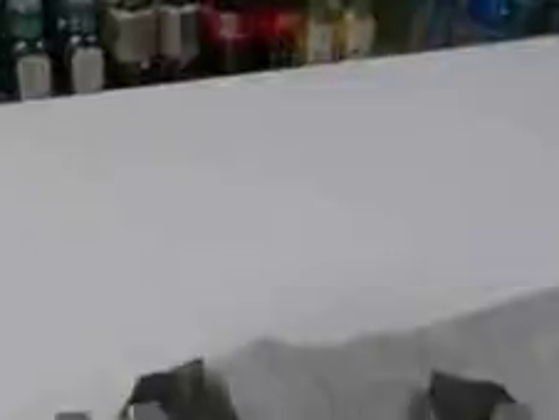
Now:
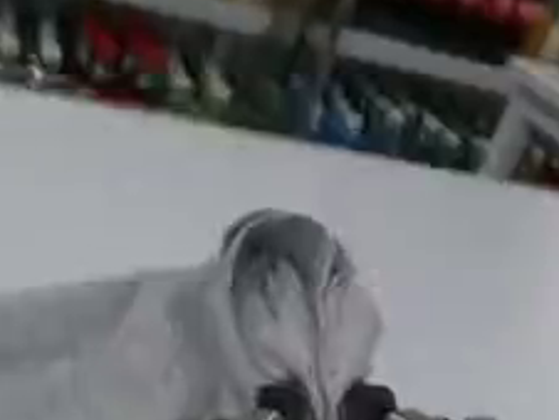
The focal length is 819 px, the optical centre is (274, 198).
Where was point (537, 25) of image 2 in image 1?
out of view
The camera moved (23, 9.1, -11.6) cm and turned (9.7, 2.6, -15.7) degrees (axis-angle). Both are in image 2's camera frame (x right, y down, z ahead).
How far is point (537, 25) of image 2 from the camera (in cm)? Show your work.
Same point in image 1: out of view, so can't triangulate
Depth: about 155.3 cm
